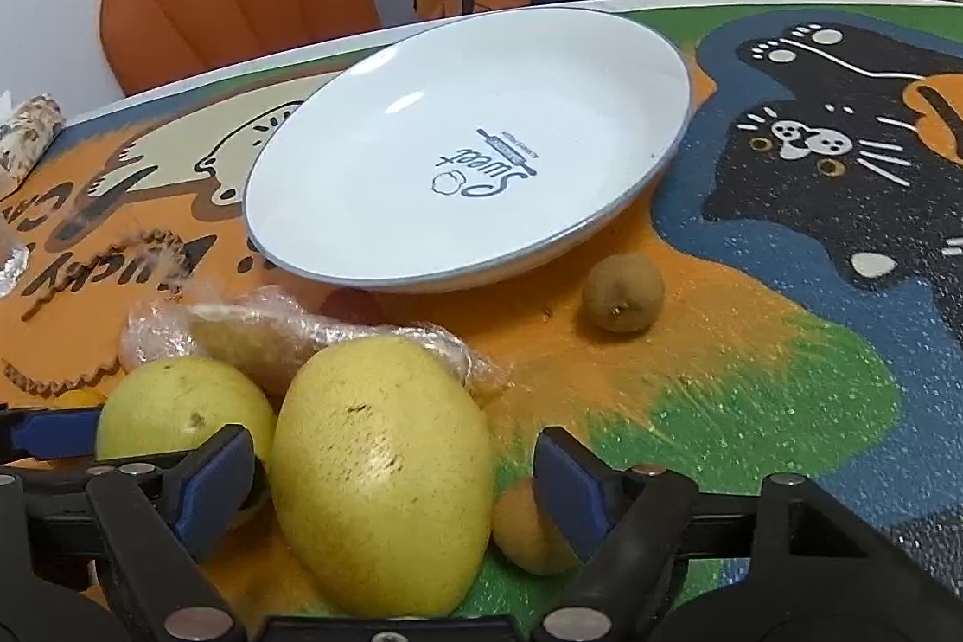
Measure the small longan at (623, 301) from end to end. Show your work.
Physical size ~ 2.6 cm
Opposite edges: (623, 253), (623, 333)
Size in the image = 333 - 253 = 80 px
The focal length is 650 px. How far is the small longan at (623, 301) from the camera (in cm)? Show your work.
Depth = focal length * physical size / size in the image = 650 * 2.6 / 80 = 21.1 cm
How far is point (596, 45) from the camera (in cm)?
29.4
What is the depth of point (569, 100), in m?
0.30
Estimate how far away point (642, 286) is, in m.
0.20
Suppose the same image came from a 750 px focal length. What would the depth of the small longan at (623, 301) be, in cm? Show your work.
Depth = focal length * physical size / size in the image = 750 * 2.6 / 80 = 24.4 cm
